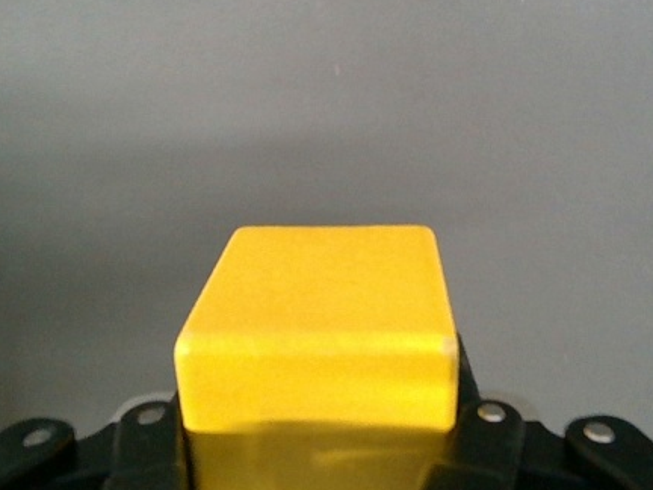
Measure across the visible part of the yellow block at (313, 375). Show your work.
Real size ≈ 4.8 cm
Opposite edges: (177, 375), (457, 375)
Size in the image = 457 − 177 = 280 px
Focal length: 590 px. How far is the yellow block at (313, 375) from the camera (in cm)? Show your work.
Distance = focal length × real size / size in the image = 590 × 4.8 / 280 = 10.1 cm
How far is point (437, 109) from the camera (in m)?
0.433
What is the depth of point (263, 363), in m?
0.098
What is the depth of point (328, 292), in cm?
11.0
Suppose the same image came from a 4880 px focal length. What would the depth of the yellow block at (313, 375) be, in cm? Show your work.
Distance = focal length × real size / size in the image = 4880 × 4.8 / 280 = 83.7 cm
